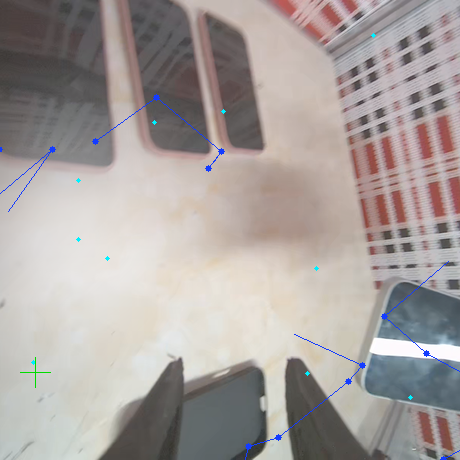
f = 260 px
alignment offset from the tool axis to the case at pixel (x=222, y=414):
Left 1 centimeter / down 16 centimeters.
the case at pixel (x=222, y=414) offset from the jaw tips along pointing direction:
8 centimeters.
